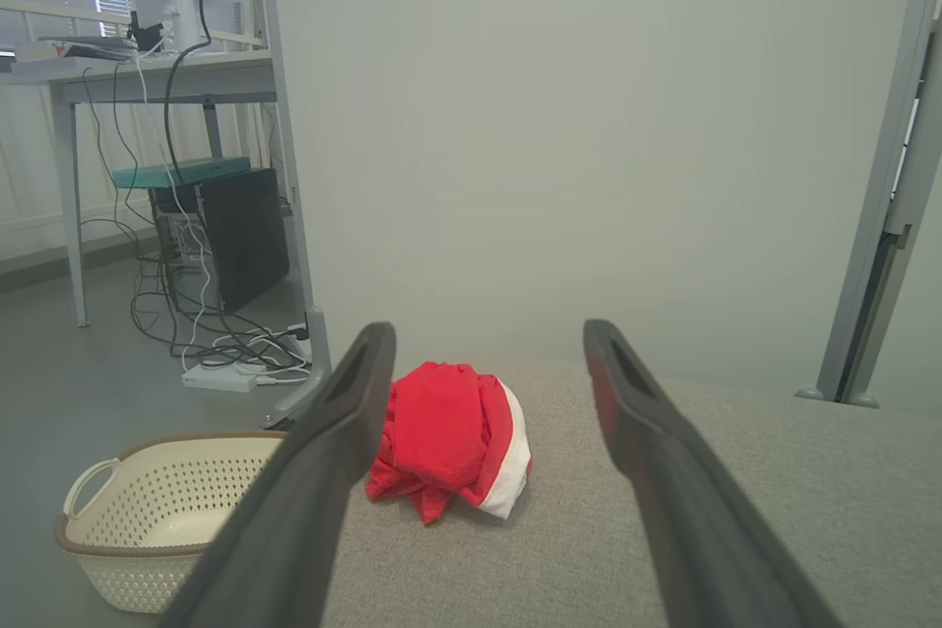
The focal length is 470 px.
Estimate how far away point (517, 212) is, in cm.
81.1
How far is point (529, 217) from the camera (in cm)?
80.7
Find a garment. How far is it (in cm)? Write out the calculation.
Position in the image: (450, 439)
Edges: (438, 519), (474, 370)
Span in pixels = sqrt((474 - 438)**2 + (519 - 370)**2) = 153 px
Real span ~ 10.7 cm
Distance from the camera = focal length * real span / span in pixels = 470 * 10.7 / 153 = 32.9 cm
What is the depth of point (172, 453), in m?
0.733
